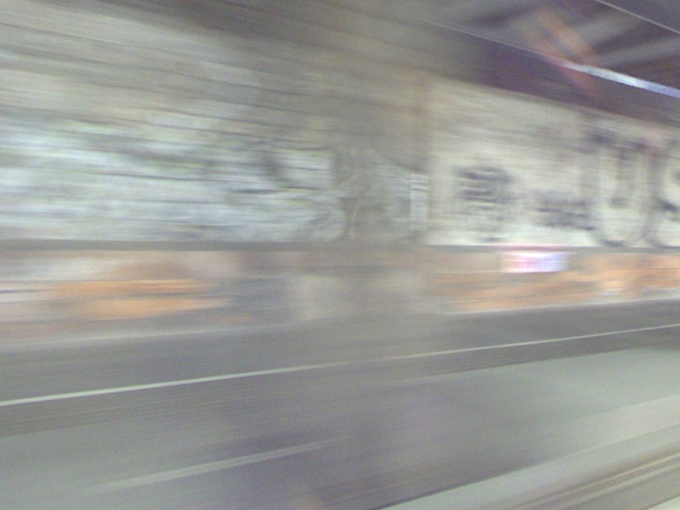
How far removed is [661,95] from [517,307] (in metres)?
5.95

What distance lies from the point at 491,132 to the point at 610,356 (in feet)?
16.4

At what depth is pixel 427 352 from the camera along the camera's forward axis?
7513 millimetres

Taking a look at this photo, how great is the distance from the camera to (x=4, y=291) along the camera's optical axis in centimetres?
763

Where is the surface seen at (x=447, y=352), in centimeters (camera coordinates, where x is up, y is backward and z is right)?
(-99, -752, 116)

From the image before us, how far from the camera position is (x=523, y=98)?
11795mm

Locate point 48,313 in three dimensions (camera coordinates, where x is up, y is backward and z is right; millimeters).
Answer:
(-585, -7866, -2969)

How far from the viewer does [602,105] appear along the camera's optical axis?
13031 mm

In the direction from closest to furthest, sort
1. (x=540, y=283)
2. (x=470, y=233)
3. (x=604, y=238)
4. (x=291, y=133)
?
(x=291, y=133) < (x=470, y=233) < (x=540, y=283) < (x=604, y=238)

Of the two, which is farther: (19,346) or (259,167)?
(259,167)

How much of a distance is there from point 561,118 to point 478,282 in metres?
3.51

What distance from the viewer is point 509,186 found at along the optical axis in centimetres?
1178

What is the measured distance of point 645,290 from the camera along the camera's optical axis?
45.5ft

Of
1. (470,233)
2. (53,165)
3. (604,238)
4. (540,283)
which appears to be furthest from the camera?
(604,238)

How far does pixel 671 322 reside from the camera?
1023cm

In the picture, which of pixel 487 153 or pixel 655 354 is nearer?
pixel 655 354

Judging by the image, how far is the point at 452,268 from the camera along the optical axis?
10918 millimetres

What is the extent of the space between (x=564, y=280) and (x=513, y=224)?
1533 mm

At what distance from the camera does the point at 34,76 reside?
7.81 meters

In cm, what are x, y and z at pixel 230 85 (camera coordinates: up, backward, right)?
(201, -899, -131)

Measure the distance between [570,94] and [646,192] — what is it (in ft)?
9.89

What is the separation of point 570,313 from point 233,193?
5.57 meters

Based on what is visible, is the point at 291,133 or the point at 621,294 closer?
the point at 291,133
